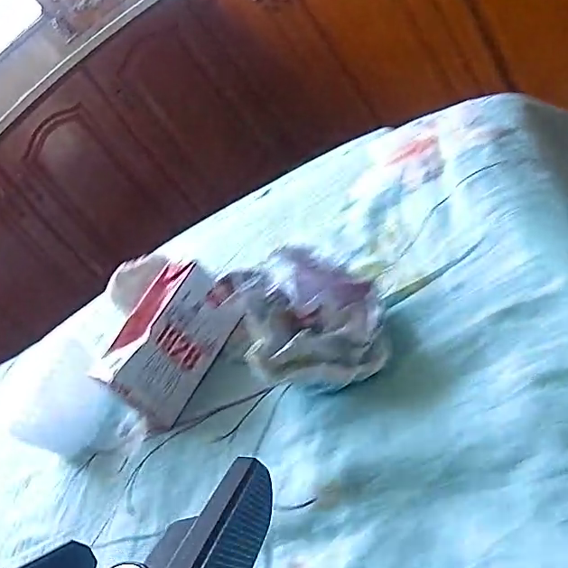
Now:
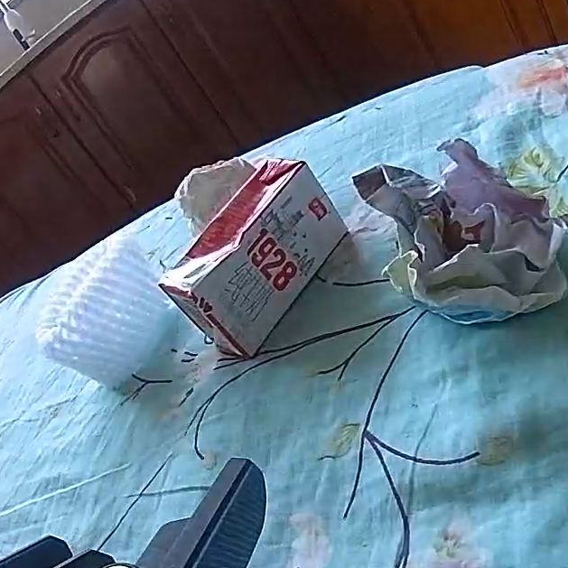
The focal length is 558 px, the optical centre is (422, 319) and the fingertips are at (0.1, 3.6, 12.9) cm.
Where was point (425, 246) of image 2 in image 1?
[274, 333]
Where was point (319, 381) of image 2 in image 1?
[215, 446]
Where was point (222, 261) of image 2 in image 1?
[136, 351]
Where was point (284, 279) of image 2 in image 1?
[191, 361]
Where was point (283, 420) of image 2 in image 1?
[189, 480]
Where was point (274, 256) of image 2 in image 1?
[181, 342]
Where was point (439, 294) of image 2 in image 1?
[281, 374]
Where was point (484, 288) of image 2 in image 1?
[317, 365]
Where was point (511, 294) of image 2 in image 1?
[342, 367]
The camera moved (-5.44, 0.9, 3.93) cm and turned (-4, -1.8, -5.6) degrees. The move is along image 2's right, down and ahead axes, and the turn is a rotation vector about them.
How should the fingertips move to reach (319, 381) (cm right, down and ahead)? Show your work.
Same point in image 1: (215, 446)
Lens distortion: too large to triangulate
Estimated depth ≈ 21.0 cm
Right of the camera = (x − centre x) × depth ÷ focal length = (319 − 422) × 21.0 ÷ 558 = -3.9 cm
Down from the camera = (y − centre y) × depth ÷ focal length = (381 − 319) × 21.0 ÷ 558 = 2.3 cm
Offset = (right, down, depth) − fingertips = (-3.9, 2.3, 21.0) − (0.1, 3.6, 12.9) = (-4.0, -1.3, 8.1) cm
Between the fingers? no
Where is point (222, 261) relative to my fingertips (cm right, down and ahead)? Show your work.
Same point in image 1: (136, 351)
Lens distortion: too large to triangulate
Estimated depth ≈ 22.0 cm
Right of the camera ≈ -8.3 cm
Down from the camera ≈ -2.4 cm
Offset = (right, down, depth) − fingertips = (-8.3, -2.4, 22.0) − (0.1, 3.6, 12.9) = (-8.4, -6.0, 9.1) cm
Between the fingers? no
